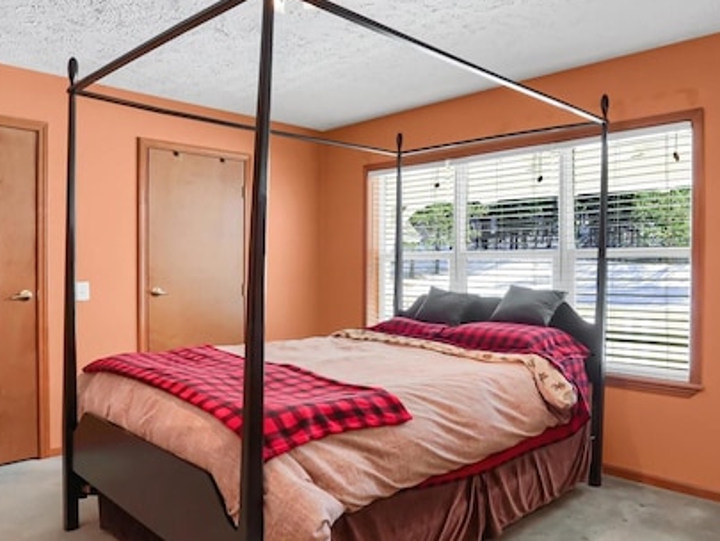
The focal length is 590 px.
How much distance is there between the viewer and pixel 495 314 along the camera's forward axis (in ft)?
11.8

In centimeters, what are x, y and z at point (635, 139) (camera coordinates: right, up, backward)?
(161, 76, -328)

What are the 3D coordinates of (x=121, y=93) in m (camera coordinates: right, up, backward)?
(-1.67, 1.26, -4.40)

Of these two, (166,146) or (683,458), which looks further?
(166,146)

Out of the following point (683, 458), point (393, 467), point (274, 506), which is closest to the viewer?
point (274, 506)

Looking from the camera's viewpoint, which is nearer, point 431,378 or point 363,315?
point 431,378

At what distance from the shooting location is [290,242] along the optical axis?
17.5 feet

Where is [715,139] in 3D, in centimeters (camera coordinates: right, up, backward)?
(187, 69, -292)

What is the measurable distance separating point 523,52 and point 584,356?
1.78m

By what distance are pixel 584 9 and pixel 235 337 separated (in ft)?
11.5

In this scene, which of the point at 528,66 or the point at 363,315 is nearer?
the point at 528,66

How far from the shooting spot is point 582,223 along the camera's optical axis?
3.57 m

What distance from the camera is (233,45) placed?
11.2 ft

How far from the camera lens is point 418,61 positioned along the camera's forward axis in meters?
3.55

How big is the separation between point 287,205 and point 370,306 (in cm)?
116

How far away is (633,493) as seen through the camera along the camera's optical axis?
3087 mm

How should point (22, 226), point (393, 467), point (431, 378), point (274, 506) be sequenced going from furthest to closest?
1. point (22, 226)
2. point (431, 378)
3. point (393, 467)
4. point (274, 506)

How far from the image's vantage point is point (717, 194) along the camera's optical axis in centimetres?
292

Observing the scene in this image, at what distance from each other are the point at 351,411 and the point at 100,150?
3.06m

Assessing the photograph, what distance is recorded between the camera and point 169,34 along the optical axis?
2.14 metres

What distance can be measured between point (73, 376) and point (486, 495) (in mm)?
1985

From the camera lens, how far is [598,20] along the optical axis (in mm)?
2822

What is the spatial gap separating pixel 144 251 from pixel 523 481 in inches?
121
